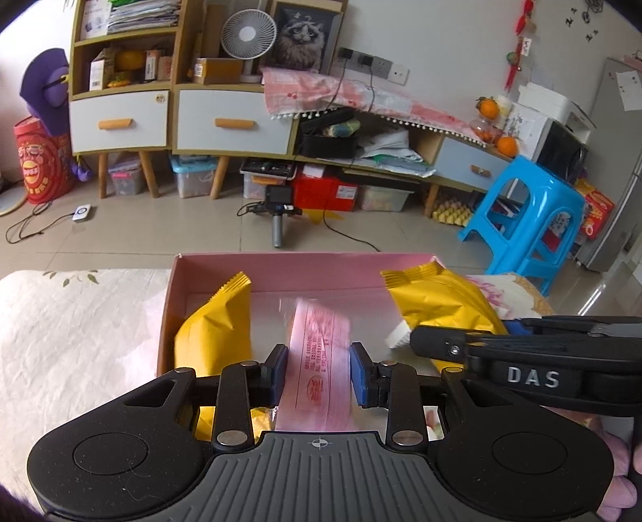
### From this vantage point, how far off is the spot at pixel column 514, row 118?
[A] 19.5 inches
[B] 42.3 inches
B

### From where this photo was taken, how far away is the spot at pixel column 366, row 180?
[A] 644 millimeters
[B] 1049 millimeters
B

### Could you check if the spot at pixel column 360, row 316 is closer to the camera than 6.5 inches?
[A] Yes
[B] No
B

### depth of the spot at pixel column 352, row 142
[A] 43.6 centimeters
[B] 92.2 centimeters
B

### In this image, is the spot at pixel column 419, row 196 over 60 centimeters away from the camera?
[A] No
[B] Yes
B

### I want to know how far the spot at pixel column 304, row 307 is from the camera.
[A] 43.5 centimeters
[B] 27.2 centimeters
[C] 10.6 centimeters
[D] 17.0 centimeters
D

